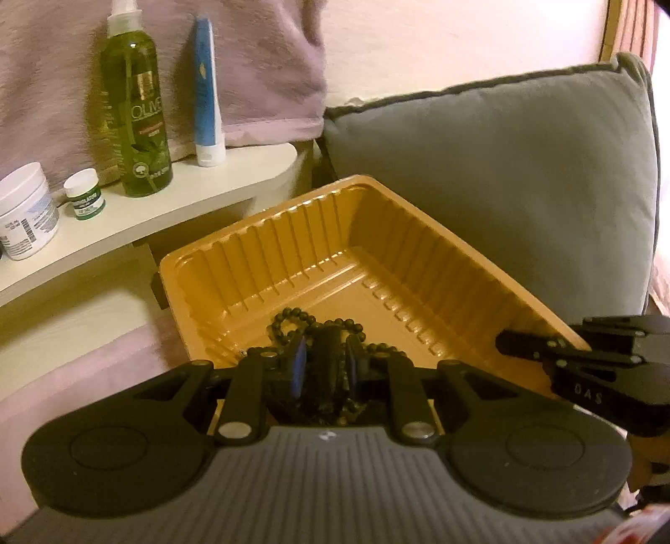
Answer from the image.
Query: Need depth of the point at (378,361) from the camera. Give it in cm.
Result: 10.2
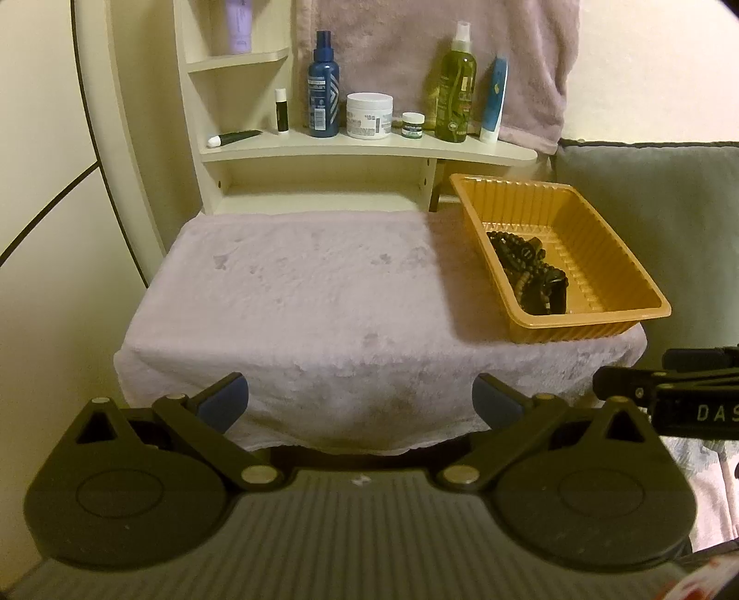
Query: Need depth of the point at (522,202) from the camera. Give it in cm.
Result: 44.0
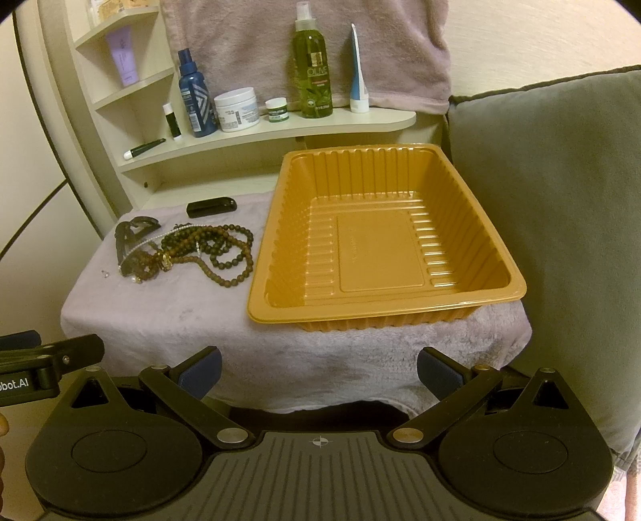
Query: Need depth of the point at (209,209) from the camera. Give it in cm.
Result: 40.5
